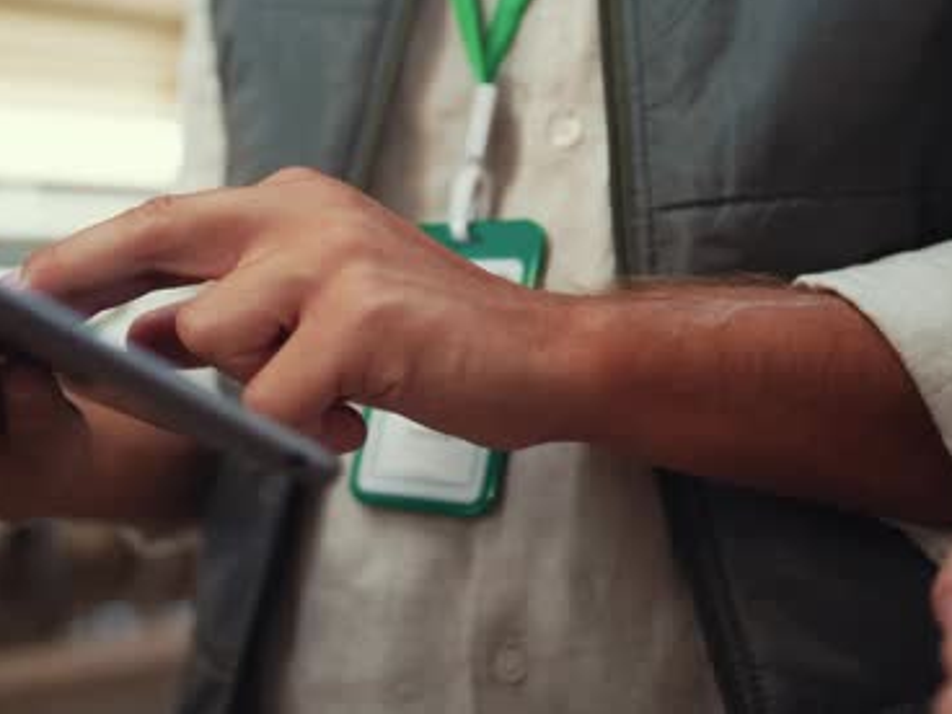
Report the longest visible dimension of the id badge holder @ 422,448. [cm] 12.2 cm
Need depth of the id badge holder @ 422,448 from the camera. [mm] 650 mm
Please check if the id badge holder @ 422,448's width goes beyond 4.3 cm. Yes
